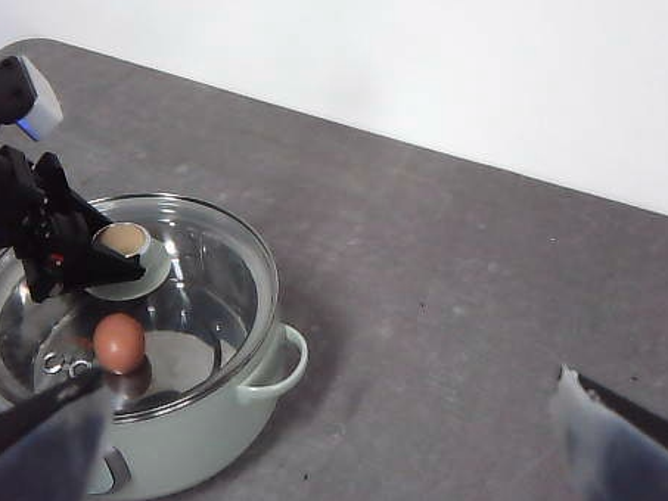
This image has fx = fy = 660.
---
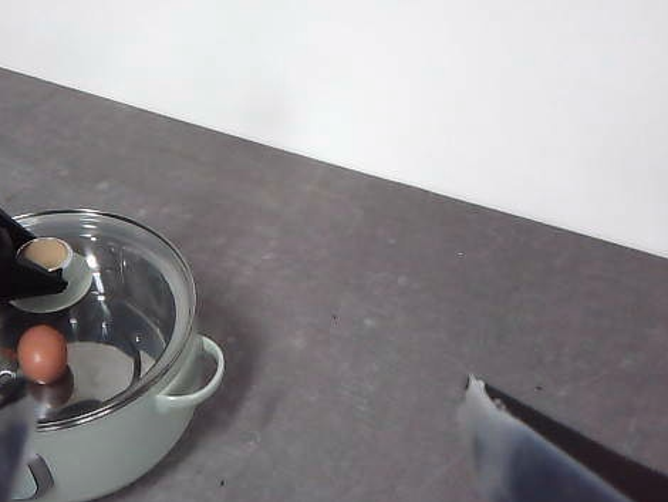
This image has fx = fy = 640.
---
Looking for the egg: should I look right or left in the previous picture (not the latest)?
Left
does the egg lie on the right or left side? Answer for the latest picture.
Left
